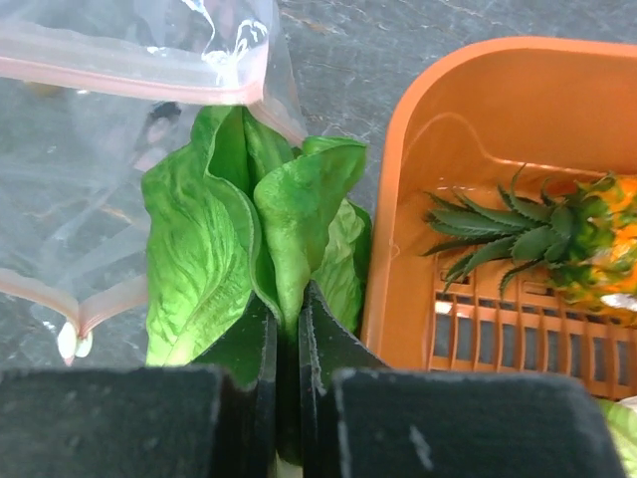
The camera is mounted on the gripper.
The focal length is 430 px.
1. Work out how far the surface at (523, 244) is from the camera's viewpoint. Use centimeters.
approx. 27.9 cm
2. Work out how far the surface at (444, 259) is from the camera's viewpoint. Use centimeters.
approx. 33.6 cm
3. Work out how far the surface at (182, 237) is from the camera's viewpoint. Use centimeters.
approx. 16.8 cm
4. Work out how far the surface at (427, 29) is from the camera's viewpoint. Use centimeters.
approx. 43.9 cm
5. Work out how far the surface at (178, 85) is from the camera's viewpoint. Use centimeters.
approx. 12.3 cm
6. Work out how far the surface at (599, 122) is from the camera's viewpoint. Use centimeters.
approx. 26.8 cm
